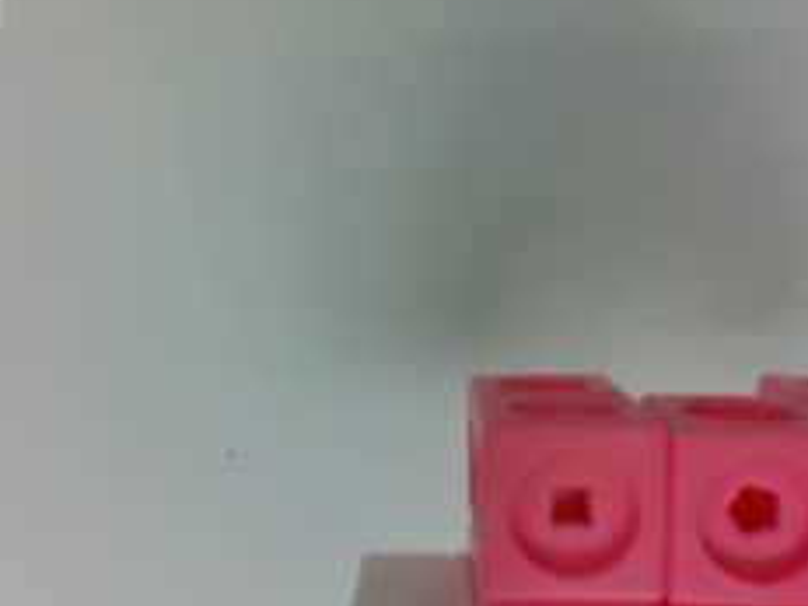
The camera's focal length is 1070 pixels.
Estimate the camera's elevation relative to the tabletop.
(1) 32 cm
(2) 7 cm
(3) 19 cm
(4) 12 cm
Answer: 3
